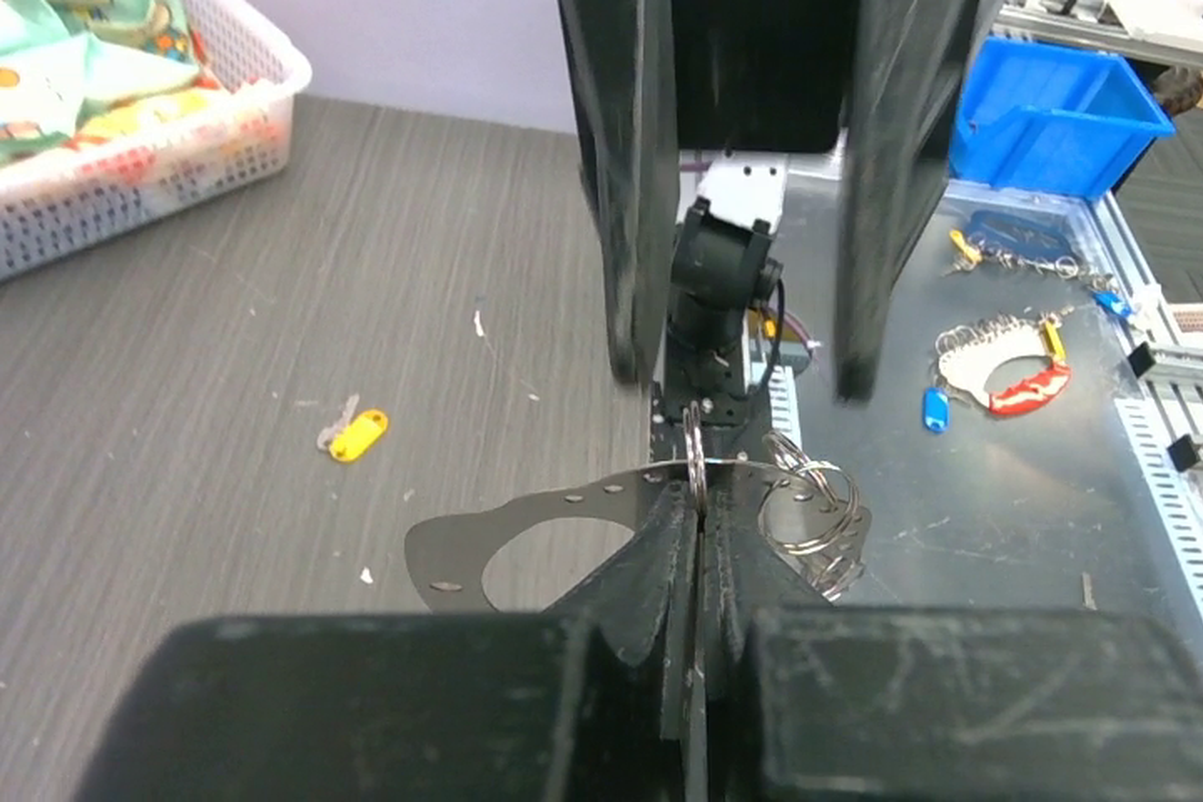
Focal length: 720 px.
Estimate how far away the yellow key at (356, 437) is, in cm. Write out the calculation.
Physical span ≈ 4.7 cm
Opposite edges: (335, 459), (381, 413)
Apparent span = sqrt((381 - 335)^2 + (459 - 413)^2) = 65 px
Depth = focal length * physical span / apparent span = 720 * 4.7 / 65 = 52.1 cm
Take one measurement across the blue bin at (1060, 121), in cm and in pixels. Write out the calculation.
Physical span ≈ 18.4 cm
Opposite edges: (1054, 193), (1074, 50)
Apparent span = sqrt((1074 - 1054)^2 + (193 - 50)^2) = 144 px
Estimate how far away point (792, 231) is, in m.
0.771
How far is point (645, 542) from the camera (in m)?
0.105
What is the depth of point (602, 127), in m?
0.116
